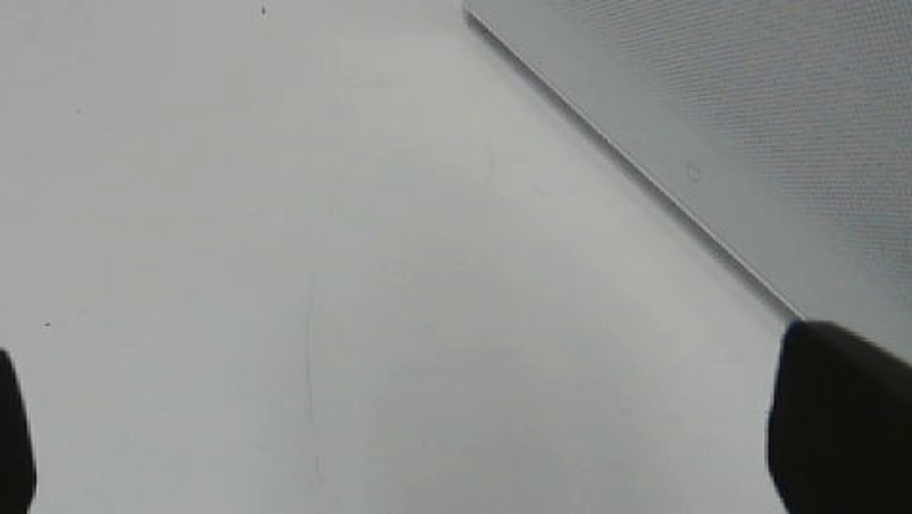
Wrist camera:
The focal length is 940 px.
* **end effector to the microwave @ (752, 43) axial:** 25.8 cm
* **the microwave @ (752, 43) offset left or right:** 13.6 cm to the right
